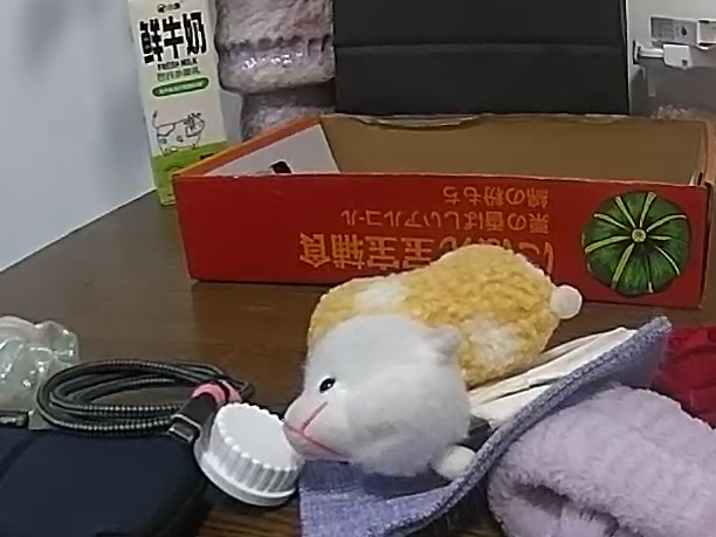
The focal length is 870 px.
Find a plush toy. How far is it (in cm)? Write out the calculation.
Location: (491, 296)
Opposite edges: (344, 284), (553, 331)
Size in the image = √((553 − 344)² + (331 − 284)²) = 214 px
Real size ≈ 8.7 cm
Depth = focal length × real size / size in the image = 870 × 8.7 / 214 = 35.4 cm
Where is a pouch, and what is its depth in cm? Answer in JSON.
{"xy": [4, 497], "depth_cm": 28.3}
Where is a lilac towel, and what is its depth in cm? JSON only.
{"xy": [640, 502], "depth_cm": 24.3}
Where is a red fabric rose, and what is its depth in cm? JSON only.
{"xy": [706, 370], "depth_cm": 32.8}
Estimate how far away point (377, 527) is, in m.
0.270
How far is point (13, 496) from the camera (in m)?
0.283
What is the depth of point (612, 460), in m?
0.253
